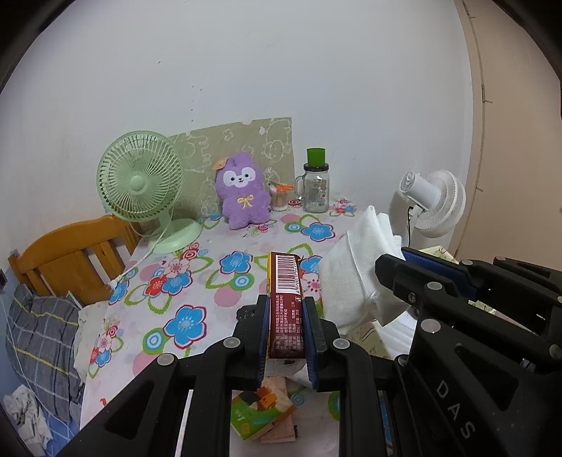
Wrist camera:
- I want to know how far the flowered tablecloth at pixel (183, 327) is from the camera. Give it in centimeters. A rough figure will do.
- The flowered tablecloth at pixel (183, 327) sits about 32cm away.
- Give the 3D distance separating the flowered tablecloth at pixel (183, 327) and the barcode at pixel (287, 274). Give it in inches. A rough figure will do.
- Just about 11in.
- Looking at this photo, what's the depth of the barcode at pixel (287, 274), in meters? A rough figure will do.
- I'd say 0.13m.
